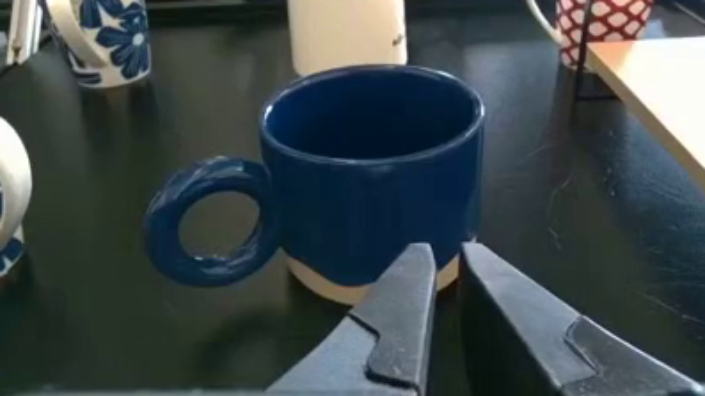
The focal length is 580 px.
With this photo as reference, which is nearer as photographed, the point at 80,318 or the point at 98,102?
the point at 80,318

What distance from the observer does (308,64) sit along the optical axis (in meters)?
0.495

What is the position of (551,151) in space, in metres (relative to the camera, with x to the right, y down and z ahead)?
(0.140, -0.033, 0.398)

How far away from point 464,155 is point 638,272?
125 millimetres

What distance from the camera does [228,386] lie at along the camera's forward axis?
25.2 cm

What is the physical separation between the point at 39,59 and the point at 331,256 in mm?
509

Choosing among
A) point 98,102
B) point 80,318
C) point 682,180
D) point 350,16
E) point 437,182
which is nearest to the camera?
point 437,182

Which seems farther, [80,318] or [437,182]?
[80,318]

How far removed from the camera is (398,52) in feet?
1.639

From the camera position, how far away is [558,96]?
0.473 m

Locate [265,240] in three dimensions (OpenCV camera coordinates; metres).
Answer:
(-0.041, 0.020, 0.284)

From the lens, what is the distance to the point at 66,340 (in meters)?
0.284

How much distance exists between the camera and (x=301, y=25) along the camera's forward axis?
1.578 ft

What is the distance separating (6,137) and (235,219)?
0.402 ft

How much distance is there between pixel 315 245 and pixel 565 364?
8.37 inches

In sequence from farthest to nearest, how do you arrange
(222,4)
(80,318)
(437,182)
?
(222,4) → (80,318) → (437,182)

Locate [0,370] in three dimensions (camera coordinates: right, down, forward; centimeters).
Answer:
(-15.5, 7.6, 27.2)

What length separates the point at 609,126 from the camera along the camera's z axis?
0.423 meters

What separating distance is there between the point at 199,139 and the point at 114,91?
151 mm

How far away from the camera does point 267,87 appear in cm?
52.1

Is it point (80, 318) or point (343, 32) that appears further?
point (343, 32)

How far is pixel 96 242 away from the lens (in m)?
0.347

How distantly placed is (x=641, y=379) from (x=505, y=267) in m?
0.036
